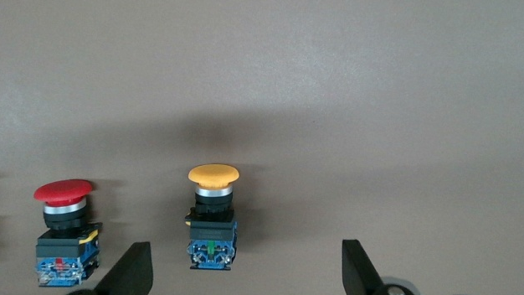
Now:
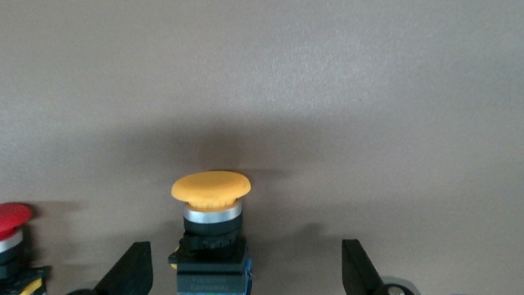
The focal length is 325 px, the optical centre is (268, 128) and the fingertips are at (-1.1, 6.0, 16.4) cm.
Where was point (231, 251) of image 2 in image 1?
[225, 215]
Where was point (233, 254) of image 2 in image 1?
[225, 217]
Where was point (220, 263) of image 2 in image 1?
[217, 222]
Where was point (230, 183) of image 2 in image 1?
[226, 173]
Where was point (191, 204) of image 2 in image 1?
[200, 184]
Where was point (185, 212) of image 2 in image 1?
[196, 189]
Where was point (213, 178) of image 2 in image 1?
[215, 169]
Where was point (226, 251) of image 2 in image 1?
[222, 214]
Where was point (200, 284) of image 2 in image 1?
[204, 234]
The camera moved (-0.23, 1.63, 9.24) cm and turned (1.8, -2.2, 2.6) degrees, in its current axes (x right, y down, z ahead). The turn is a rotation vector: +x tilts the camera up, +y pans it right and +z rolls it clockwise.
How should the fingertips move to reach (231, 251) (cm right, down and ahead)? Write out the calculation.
Match in image 1: (225, 215)
Lens distortion: small
With the camera's turn undone = (225, 215) rotated by (-1.8, 2.2, -2.6) degrees = (242, 227)
Shift in y = 227 − 251 = -24 px
Pixels from centre = 227 − 128 = 99 px
Depth = (focal length × move down − pixels from centre × move ahead) / shift = (325 × 1.63 − 99 × 9.24) / (-24) = (529.75 − 914.76) / (-24) = -385.01 / (-24) = 16.0 cm
Right of the camera = (x − centre x) × depth / focal length = (231 − 268) × 16.0 / 325 = -1.8 cm
Down from the camera = (y − centre y) × depth / focal length = (251 − 128) × 16.0 / 325 = 6.1 cm
Offset = (right, down, depth) − fingertips = (-1.8, 6.1, 16.0) − (-1.1, 6.0, 16.4) = (-0.7, 0.1, -0.4) cm
Between the fingers? yes
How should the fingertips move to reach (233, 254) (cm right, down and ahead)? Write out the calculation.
Match in image 1: (225, 217)
Lens distortion: small
With the camera's turn undone = (225, 217) rotated by (-1.8, 2.2, -2.6) degrees = (242, 229)
Shift in y = 229 − 254 = -25 px
Pixels from centre = 229 − 128 = 101 px
Depth = (focal length × move down − pixels from centre × move ahead) / shift = (325 × 1.63 − 101 × 9.24) / (-25) = (529.75 − 933.24) / (-25) = -403.49 / (-25) = 16.1 cm
Right of the camera = (x − centre x) × depth / focal length = (233 − 268) × 16.1 / 325 = -1.7 cm
Down from the camera = (y − centre y) × depth / focal length = (254 − 128) × 16.1 / 325 = 6.2 cm
Offset = (right, down, depth) − fingertips = (-1.7, 6.2, 16.1) − (-1.1, 6.0, 16.4) = (-0.6, 0.2, -0.3) cm
Between the fingers? yes
